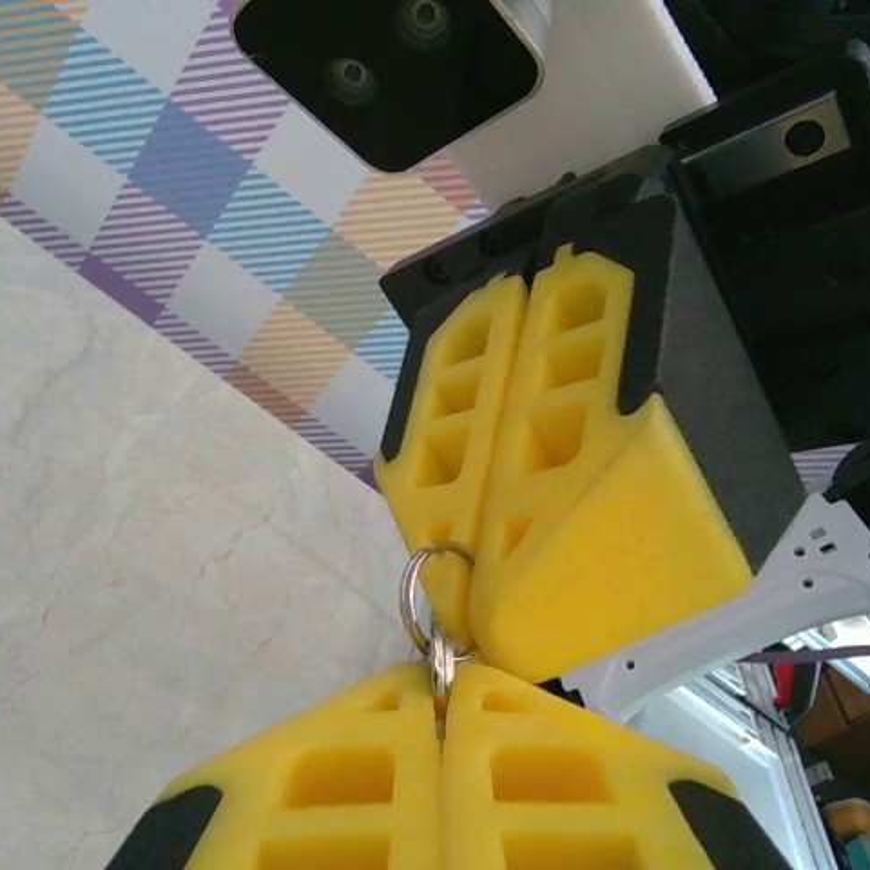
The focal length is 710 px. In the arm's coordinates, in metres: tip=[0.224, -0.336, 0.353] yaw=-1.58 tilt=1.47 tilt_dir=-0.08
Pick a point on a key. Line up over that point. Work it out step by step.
Key: at (446, 649)
Going straight down, the gripper lands at: (441, 706)
Error right in the picture ≈ -0.004 m
Error up in the picture ≈ 0.002 m
Picture right, in the arm's axes = (cos(yaw), sin(yaw)) = (cos(-1.58), sin(-1.58)) = (-0.009, -1.000)
Picture up, in the arm's axes = (-sin(yaw), cos(yaw)) = (1.000, -0.009)
Move = error right × picture right + error up × picture up = -0.004 × (-0.009, -1.000) + 0.002 × (1.000, -0.009) = (0.002, 0.004) m
Target = tip + move = (0.224, -0.336) + (0.002, 0.004) = (0.226, -0.332) m
Length of the move = √(0.002² + 0.004²) = 0.004 m
Already lined up (within 0.02 m)? 0.004 < 0.02, so yes
